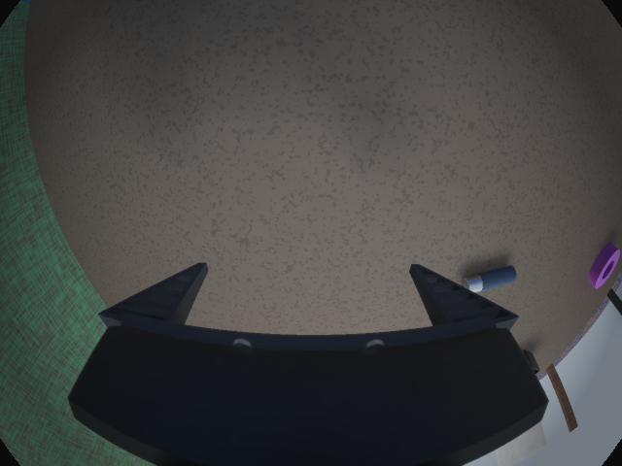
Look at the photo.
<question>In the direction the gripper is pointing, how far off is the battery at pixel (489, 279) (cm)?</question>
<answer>Estimated 2.2 centimeters.</answer>
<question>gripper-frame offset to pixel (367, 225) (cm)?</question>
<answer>3.5 centimeters to the right, 0.2 centimeters up and 3.9 centimeters forward from the fingertips.</answer>
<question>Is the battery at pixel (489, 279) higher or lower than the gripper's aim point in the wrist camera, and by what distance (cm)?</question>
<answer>Approximately 3.4 centimeters down.</answer>
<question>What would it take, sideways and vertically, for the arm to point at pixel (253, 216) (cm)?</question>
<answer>Adjust 3.4 centimeters to the left and 0.5 centimeters up.</answer>
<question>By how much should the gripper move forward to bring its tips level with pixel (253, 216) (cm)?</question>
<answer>Around 4.4 centimeters forward.</answer>
